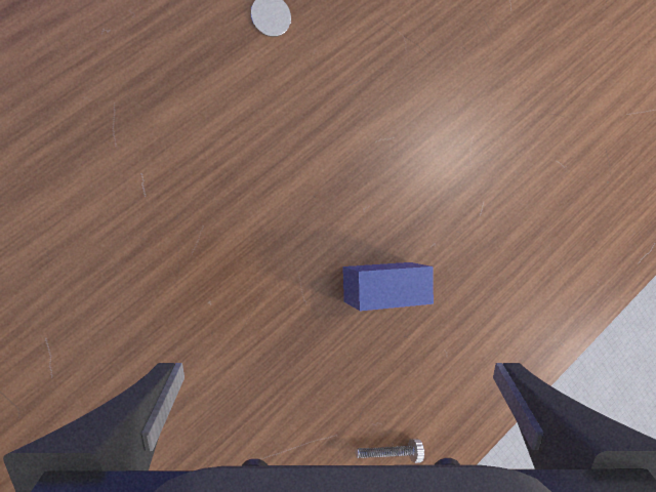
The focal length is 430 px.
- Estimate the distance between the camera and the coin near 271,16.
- ~247 millimeters
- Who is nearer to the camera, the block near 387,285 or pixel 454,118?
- the block near 387,285
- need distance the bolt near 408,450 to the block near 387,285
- ~115 millimeters
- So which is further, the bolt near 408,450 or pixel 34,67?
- the bolt near 408,450
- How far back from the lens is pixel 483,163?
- ~293 millimeters
